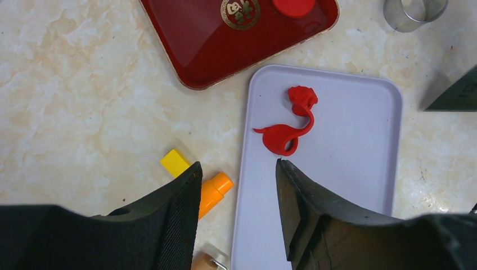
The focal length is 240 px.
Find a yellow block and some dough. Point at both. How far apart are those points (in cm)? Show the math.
Yellow block: at (175, 162), depth ≈ 30.9 cm
Dough: at (277, 138), depth ≈ 32.6 cm
Offset across the image ≈ 13.5 cm
Depth offset = 32.6 - 30.9 = 1.7 cm
Total distance = √(offset across the image² + depth offset²) = √(13.5² + 1.7²) = 13.6 cm
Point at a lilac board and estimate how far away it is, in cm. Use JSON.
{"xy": [349, 152], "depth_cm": 34.8}
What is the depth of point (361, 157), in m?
0.35
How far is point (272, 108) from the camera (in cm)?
34.1
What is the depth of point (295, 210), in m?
0.11
